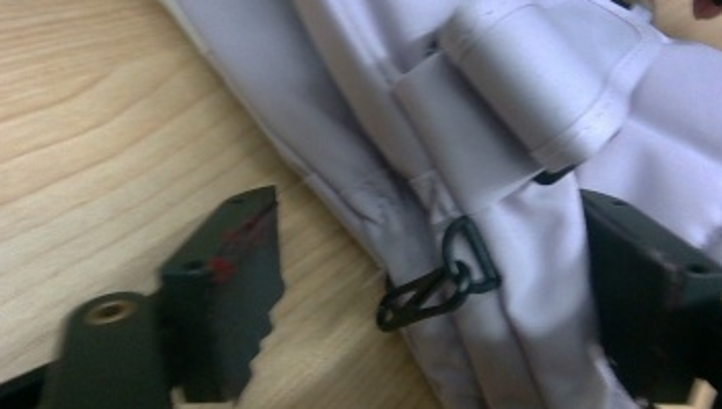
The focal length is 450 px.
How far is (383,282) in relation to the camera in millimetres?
109

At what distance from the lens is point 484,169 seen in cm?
7.8

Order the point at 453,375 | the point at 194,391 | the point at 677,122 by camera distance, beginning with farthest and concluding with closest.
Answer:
the point at 677,122 → the point at 453,375 → the point at 194,391

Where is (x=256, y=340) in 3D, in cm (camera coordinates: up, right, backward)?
(-2.4, -1.8, -7.9)

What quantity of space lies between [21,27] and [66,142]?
0.115 ft

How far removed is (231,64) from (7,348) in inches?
2.78

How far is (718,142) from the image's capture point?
16.8 cm

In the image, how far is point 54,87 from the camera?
0.110 metres

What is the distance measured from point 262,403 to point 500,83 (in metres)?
0.079

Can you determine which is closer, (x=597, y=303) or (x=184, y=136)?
(x=597, y=303)

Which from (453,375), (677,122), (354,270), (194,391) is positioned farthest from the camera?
(677,122)

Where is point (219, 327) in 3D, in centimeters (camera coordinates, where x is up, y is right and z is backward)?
(-1.8, -2.1, -6.6)

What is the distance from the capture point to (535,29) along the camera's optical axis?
0.226 feet

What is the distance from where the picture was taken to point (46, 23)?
11.6 cm

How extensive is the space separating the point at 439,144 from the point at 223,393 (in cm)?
5.3

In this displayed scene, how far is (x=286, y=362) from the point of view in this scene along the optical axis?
0.099 meters

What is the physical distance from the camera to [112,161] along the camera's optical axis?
0.106m

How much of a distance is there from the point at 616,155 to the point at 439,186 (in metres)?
0.105

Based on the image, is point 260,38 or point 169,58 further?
point 169,58

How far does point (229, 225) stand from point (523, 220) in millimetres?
53

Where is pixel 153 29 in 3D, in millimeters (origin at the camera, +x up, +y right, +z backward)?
(48, -57, -124)

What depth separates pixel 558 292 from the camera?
8.2 cm

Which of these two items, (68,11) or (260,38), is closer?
(260,38)
